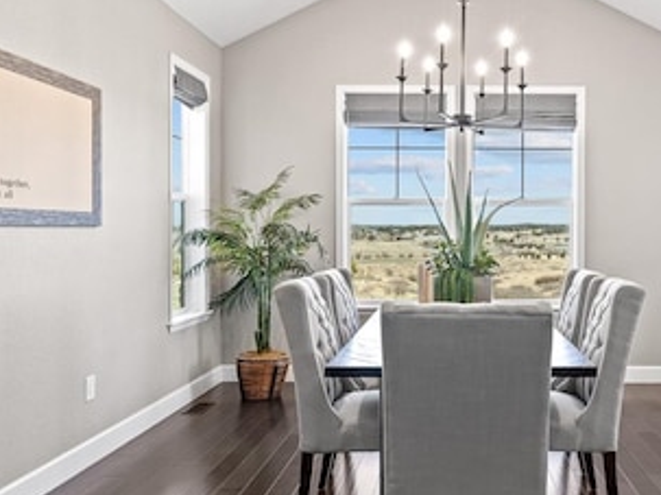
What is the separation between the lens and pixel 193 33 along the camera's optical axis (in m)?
6.01

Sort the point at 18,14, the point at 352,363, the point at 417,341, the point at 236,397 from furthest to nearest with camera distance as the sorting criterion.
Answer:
the point at 236,397, the point at 18,14, the point at 352,363, the point at 417,341

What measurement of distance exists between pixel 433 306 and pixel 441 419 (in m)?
0.34

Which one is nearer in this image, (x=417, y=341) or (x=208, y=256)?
(x=417, y=341)

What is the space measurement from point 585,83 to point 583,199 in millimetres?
881

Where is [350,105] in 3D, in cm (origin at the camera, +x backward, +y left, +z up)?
(-646, -16, 108)

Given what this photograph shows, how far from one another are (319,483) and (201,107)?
3.30 metres

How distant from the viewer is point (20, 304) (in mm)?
3776

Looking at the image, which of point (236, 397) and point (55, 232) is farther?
point (236, 397)

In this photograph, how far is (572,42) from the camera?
246 inches

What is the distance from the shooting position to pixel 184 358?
234 inches

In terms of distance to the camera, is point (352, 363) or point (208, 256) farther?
point (208, 256)

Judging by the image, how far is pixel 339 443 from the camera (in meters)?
3.27

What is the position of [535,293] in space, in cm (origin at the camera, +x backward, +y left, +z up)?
(-650, -161, -36)

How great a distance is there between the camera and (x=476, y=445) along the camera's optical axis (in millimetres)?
2495

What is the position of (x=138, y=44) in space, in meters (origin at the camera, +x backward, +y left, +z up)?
(-5.08, 1.08, 1.17)

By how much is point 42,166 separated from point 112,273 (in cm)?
94

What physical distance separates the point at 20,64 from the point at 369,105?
312 cm

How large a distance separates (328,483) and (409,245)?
284 cm

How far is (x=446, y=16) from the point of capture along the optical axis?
6395 millimetres

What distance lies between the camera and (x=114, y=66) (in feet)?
15.6

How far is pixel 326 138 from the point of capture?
6.50 metres

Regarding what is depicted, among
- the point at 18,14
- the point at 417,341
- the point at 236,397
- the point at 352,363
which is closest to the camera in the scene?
the point at 417,341
